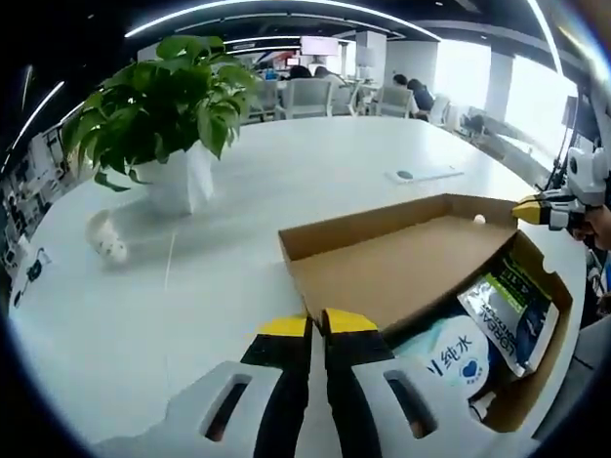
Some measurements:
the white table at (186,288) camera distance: 234 mm
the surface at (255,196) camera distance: 379 mm
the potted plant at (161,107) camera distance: 192 mm
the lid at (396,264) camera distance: 189 mm
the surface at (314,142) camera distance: 589 mm
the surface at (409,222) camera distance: 269 mm
